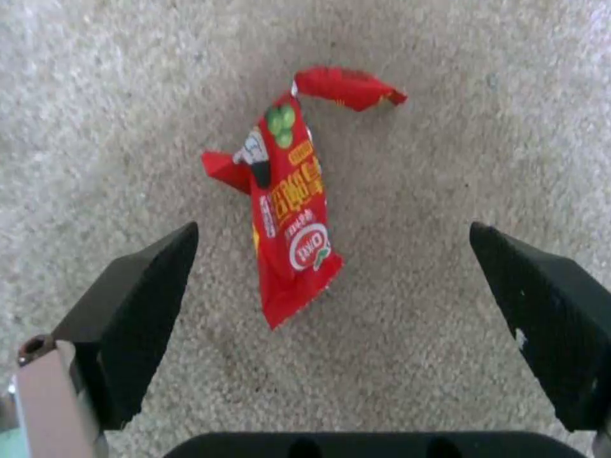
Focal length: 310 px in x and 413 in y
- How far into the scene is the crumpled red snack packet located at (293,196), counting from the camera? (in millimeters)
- 137mm
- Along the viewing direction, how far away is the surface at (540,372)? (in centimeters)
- 8.4cm
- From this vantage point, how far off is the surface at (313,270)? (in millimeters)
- 136mm
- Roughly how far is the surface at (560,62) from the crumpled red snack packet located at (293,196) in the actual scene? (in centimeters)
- 16.8cm
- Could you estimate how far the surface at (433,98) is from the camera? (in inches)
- 6.5in
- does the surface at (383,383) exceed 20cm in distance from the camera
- no
